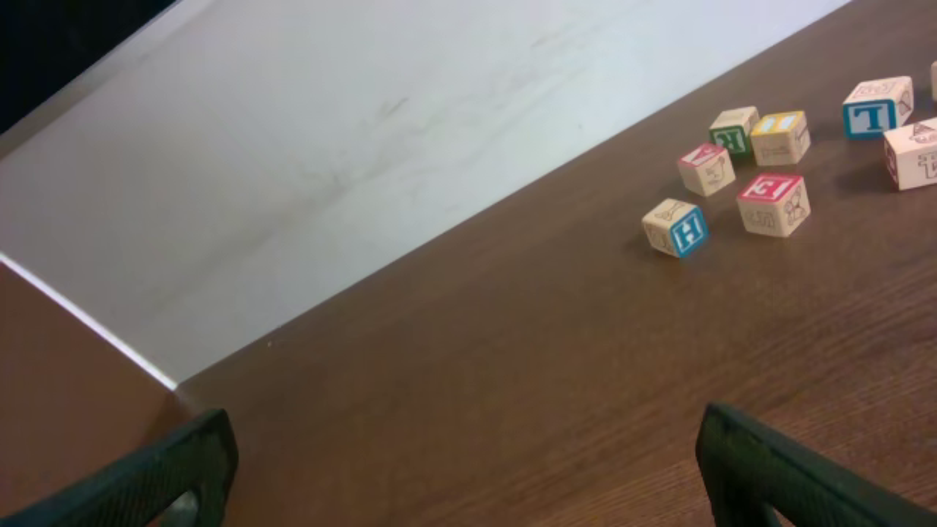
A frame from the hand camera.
If the pale block @ (704, 167) were knocked directly away from the blue-lettered block @ (880, 101), would it slide toward the left or right edge of the picture?
1. left
2. right
1
Which direction should the blue-lettered block @ (880, 101) be nudged, right or left, to bring it sideways toward the pale block @ (704, 167) in the picture?
1. left
2. right
1
Between saying the bird block @ (772, 199) is on the photo's right and saying it is on the photo's left, which is the mistake, the first or the second?
1. the second
2. the first
1
